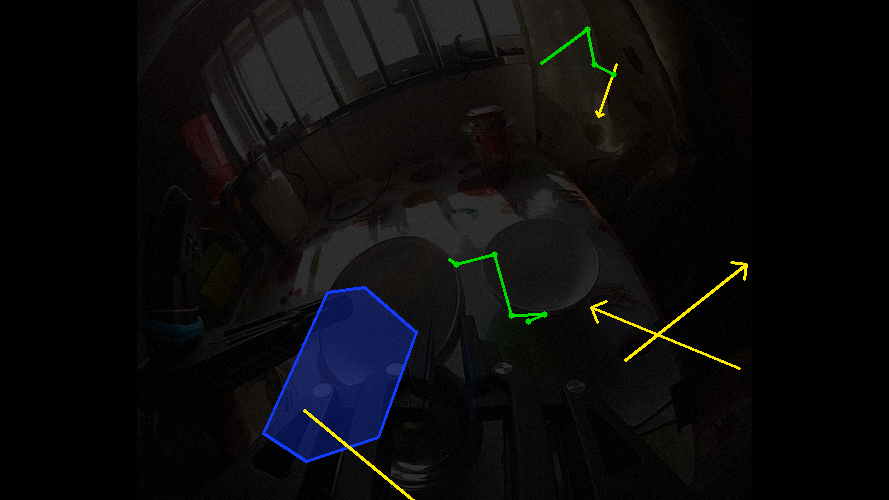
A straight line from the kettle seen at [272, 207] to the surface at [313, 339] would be 339 mm long.
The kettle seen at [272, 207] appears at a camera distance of 428 mm.
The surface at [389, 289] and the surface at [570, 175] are 505 mm apart.
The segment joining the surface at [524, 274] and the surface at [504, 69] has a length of 545 mm.
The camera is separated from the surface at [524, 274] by 240 mm.
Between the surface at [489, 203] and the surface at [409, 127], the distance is 353 mm.
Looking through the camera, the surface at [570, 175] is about 477 mm away.
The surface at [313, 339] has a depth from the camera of 295 mm.
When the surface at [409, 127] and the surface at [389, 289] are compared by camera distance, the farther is the surface at [409, 127].
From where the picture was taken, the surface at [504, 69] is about 439 mm away.
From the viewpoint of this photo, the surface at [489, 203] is 378 mm away.
